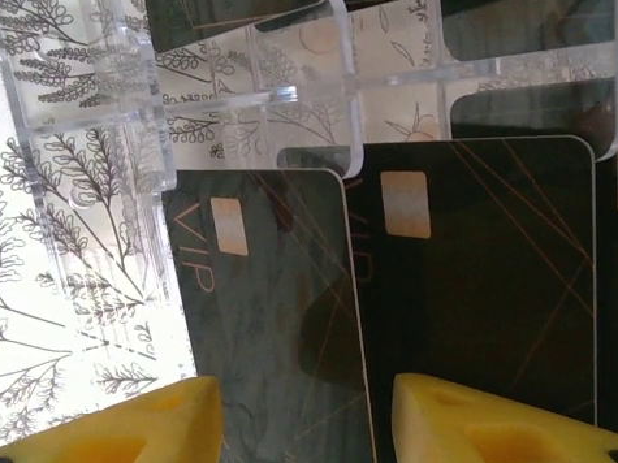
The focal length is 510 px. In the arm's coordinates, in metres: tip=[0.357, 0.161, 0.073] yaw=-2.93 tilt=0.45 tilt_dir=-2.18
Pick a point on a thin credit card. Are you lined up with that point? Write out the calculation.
Thin credit card: at (259, 238)
Going straight down, the gripper lands at: (292, 377)
Offset right in the picture ≈ -0.005 m
Offset up in the picture ≈ 0.029 m
Picture right, in the arm's axes = (cos(yaw), sin(yaw)) = (cos(-2.93), sin(-2.93)) = (-0.978, -0.210)
Picture up, in the arm's axes = (-sin(yaw), cos(yaw)) = (0.210, -0.978)
Move = offset right × picture right + offset up × picture up = -0.005 × (-0.978, -0.210) + 0.029 × (0.210, -0.978) = (0.011, -0.027) m
New position = tip + move = (0.357, 0.161) + (0.011, -0.027) = (0.368, 0.134) m
Distance to move = √(0.011² + (-0.027)²) = 0.029 m
Lined up (within 0.02 m)? 0.029 ≥ 0.02, so no
